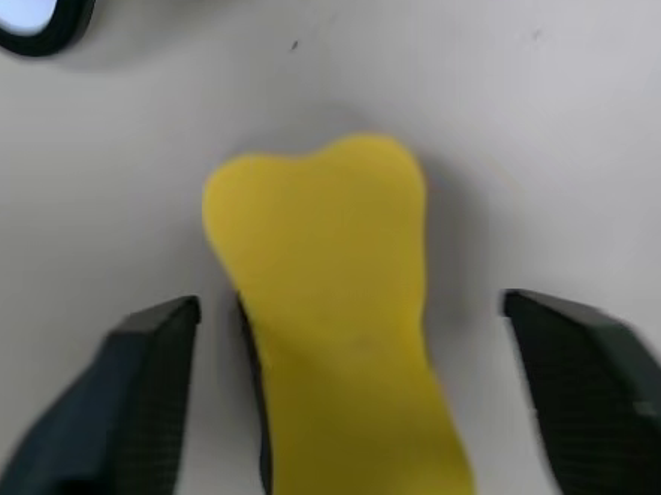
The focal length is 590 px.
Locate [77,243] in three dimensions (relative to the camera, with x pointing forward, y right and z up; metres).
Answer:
(0.117, -0.052, 0.001)

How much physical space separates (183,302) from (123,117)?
1.66 inches

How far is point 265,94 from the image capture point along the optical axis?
0.116m

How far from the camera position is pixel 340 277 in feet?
0.329

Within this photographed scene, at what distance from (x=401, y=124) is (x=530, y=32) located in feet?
0.107

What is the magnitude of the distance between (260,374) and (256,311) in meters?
0.012

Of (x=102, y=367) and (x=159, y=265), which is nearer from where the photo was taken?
(x=102, y=367)

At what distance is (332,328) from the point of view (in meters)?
0.099

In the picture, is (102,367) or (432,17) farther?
(432,17)

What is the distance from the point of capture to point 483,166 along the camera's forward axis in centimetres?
12.2

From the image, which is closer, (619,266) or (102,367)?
(102,367)

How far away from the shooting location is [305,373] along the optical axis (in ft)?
0.316

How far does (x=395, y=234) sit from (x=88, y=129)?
6.4cm

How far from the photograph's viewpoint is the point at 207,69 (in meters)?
0.115

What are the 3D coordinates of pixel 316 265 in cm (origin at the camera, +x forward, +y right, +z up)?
(10.0, -0.2, -0.3)

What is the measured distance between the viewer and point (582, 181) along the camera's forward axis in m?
0.126

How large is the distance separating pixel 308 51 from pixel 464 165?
3.8cm

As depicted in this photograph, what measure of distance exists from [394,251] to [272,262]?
2.1 centimetres

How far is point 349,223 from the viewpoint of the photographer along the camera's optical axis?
10.1 cm

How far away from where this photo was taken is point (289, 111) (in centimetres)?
11.7

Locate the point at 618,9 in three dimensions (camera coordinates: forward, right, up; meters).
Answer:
(0.125, 0.059, 0.049)
